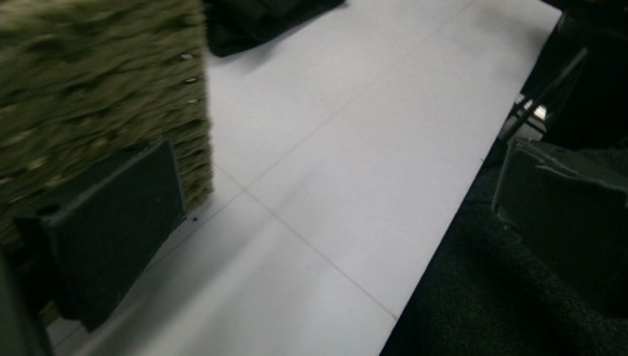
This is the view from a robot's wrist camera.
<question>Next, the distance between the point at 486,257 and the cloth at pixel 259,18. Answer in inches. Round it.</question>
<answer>9</answer>
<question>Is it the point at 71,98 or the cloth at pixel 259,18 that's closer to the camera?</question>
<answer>point at 71,98</answer>
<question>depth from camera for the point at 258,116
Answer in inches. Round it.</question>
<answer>9</answer>
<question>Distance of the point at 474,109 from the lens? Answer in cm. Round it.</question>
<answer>29</answer>
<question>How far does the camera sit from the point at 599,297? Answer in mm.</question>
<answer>63</answer>
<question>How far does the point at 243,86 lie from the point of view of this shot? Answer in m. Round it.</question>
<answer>0.23</answer>
